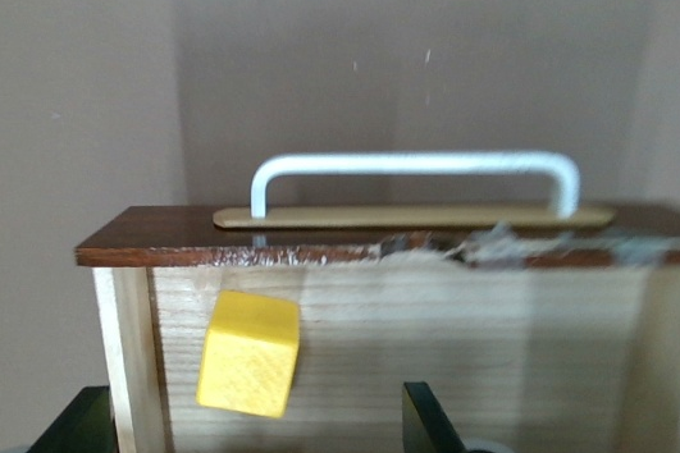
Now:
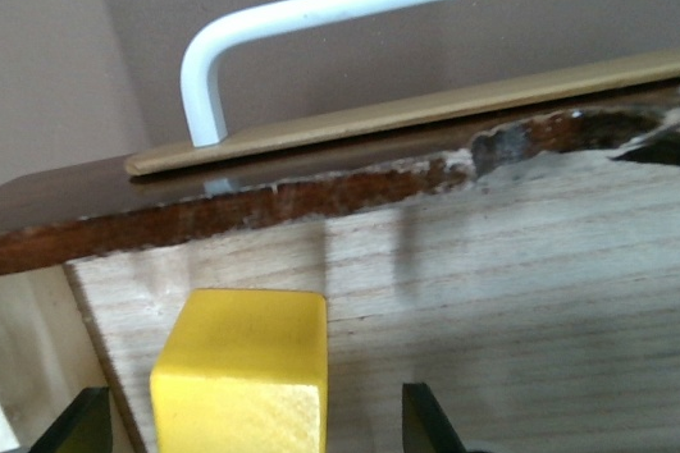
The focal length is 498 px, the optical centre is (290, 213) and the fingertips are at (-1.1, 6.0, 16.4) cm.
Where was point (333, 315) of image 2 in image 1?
[301, 317]
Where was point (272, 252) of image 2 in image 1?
[272, 275]
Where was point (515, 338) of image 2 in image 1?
[401, 345]
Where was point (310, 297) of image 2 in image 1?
[291, 304]
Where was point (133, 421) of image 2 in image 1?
[163, 368]
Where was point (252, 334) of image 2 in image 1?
[260, 317]
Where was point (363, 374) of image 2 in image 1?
[313, 356]
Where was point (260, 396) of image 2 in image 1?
[262, 348]
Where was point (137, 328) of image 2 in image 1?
[181, 308]
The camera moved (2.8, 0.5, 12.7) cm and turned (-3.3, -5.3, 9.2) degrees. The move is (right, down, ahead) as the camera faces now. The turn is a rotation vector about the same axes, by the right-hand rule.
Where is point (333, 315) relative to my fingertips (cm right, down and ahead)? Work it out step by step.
Same point in image 1: (301, 317)
Lens distortion: small
Without the rotation = (301, 317) rotated by (3.3, 5.3, -9.2) degrees = (361, 281)
Parallax in y = 281 - 315 = -34 px
Pixels from centre = 281 - 213 = 68 px
Depth = (focal length * move down - pixels from centre * move ahead) / parallax = (498 * 0.5 - 68 * 12.7) / (-34) = (249 - 863.6) / (-34) = -614.6 / (-34) = 18.1 cm
Right of the camera = (x - centre x) * depth / focal length = (333 - 290) * 18.1 / 498 = 1.6 cm
Down from the camera = (y - centre y) * depth / focal length = (315 - 213) * 18.1 / 498 = 3.7 cm
From the fingertips = (right, down, depth) - fingertips = (1.6, 3.7, 18.1) - (-1.1, 6.0, 16.4) = (2.7, -2.3, 1.7) cm
Between the fingers? no
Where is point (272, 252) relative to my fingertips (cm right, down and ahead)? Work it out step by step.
Same point in image 1: (272, 275)
Lens distortion: small
Without the rotation = (272, 275) rotated by (3.3, 5.3, -9.2) degrees = (326, 245)
Parallax in x = 326 - 272 = 54 px
Pixels from centre = 326 - 290 = 36 px
Depth = (focal length * move right - pixels from centre * move ahead) / parallax = (498 * 2.8 - 36 * 12.7) / 54 = (1394.4 - 457.2) / 54 = 937.2 / 54 = 17.4 cm
Right of the camera = (x - centre x) * depth / focal length = (272 - 290) * 17.4 / 498 = -0.6 cm
Down from the camera = (y - centre y) * depth / focal length = (252 - 213) * 17.4 / 498 = 1.4 cm
From the fingertips = (right, down, depth) - fingertips = (-0.6, 1.4, 17.4) - (-1.1, 6.0, 16.4) = (0.5, -4.6, 1.0) cm
Between the fingers? no
